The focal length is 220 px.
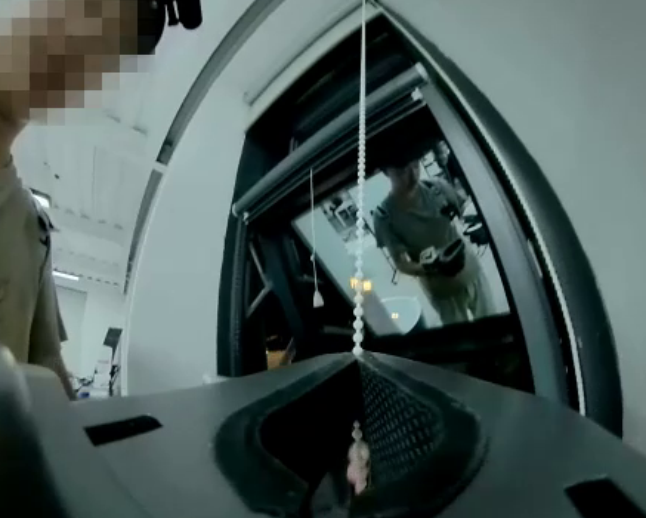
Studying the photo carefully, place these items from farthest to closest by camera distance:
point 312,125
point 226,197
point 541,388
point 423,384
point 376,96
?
point 312,125 > point 226,197 > point 376,96 > point 541,388 > point 423,384

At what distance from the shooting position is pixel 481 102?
0.23 m

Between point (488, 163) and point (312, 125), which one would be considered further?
point (312, 125)

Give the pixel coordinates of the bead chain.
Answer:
[359,237]

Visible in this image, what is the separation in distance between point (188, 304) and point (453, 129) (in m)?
0.74

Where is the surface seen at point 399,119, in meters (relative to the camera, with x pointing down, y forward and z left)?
(-0.294, 0.399, -0.155)

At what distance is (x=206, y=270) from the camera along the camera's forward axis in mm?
666

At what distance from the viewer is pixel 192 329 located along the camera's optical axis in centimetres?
58.4

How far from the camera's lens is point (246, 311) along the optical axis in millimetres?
701

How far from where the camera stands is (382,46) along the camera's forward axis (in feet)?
2.34

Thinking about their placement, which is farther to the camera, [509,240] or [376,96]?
[376,96]

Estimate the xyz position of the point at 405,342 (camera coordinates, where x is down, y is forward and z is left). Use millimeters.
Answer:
(404, 986, -383)

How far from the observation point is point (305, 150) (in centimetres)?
55.1

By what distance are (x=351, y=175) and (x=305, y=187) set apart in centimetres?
13.4

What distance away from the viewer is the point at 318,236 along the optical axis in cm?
103.2

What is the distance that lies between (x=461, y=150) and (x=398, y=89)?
22.3 centimetres

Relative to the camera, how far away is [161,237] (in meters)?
0.59

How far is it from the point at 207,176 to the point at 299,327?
632 mm
